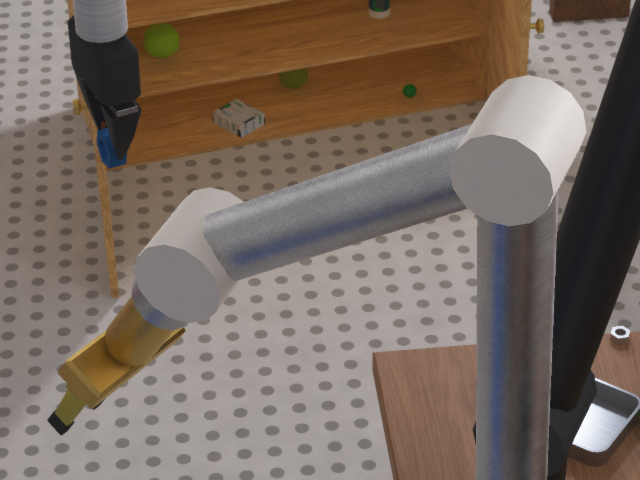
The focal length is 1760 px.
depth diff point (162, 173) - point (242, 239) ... 217 cm.
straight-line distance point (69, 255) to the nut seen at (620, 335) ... 154 cm.
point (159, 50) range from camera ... 344 cm.
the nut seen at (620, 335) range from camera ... 192 cm.
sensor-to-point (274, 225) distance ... 126 cm.
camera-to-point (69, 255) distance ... 324 cm.
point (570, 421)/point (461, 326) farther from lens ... Point (461, 326).
